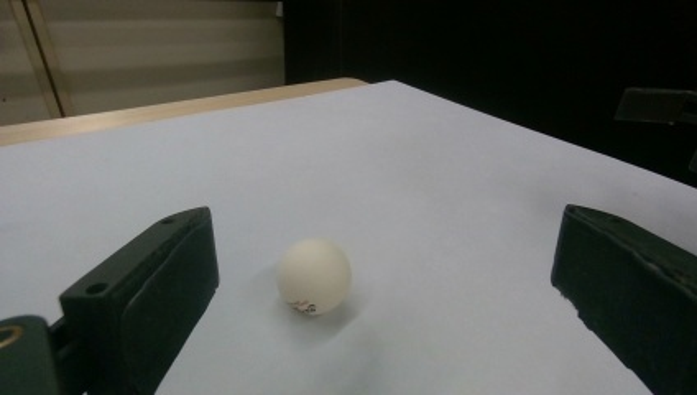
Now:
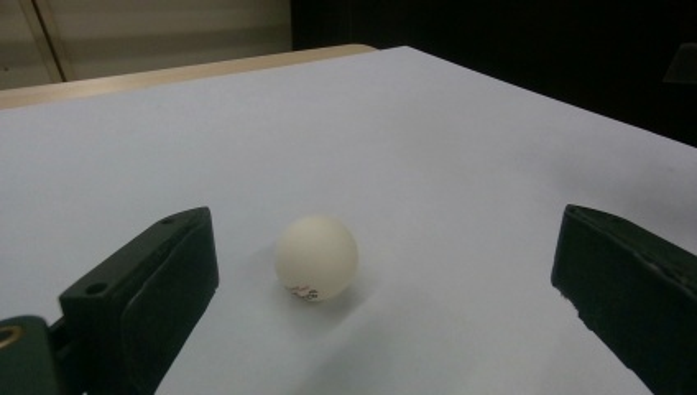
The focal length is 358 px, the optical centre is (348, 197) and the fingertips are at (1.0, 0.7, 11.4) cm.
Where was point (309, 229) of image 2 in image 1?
[308, 250]
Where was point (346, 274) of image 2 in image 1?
[342, 289]
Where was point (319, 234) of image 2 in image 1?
[317, 254]
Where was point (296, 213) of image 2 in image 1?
[294, 237]
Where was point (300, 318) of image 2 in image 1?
[299, 330]
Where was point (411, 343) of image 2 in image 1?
[403, 350]
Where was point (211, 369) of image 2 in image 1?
[219, 376]
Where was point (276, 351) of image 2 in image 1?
[279, 359]
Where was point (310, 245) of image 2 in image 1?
[309, 264]
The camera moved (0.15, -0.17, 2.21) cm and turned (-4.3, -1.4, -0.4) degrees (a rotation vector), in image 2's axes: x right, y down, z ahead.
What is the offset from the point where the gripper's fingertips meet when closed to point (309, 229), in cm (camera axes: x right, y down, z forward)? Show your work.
Same point in image 1: (308, 250)
Lens distortion: small
Corrected for the turn = (308, 250) rotated by (4.3, 1.4, 0.4) degrees = (317, 222)
Parallax in x = 317 - 309 = 8 px, too small to triangulate
Depth by eye ~ 16.0 cm
Right of the camera = (x - centre x) * depth / focal length = (309 - 348) * 16.0 / 358 = -1.7 cm
Down from the camera = (y - centre y) * depth / focal length = (229 - 197) * 16.0 / 358 = 1.4 cm
Offset = (right, down, depth) - fingertips = (-1.7, 1.4, 16.0) - (1.0, 0.7, 11.4) = (-2.7, 0.7, 4.6) cm
Between the fingers? no
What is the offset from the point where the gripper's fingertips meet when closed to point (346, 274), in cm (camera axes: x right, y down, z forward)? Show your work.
Same point in image 1: (342, 289)
Lens distortion: small
Corrected for the turn = (342, 289) rotated by (4.3, 1.4, 0.4) degrees = (350, 261)
Parallax in y = 261 - 274 = -13 px
Pixels from centre = 261 - 197 = 64 px
Depth = (focal length * move down - pixels from centre * move ahead) / parallax = (358 * (-0.17) - 64 * 2.21) / (-13) = (-60.86 - 141.44) / (-13) = -202.3 / (-13) = 15.6 cm
Right of the camera = (x - centre x) * depth / focal length = (346 - 348) * 15.6 / 358 = -0.1 cm
Down from the camera = (y - centre y) * depth / focal length = (274 - 197) * 15.6 / 358 = 3.4 cm
Offset = (right, down, depth) - fingertips = (-0.1, 3.4, 15.6) - (1.0, 0.7, 11.4) = (-1.1, 2.7, 4.2) cm
Between the fingers? no
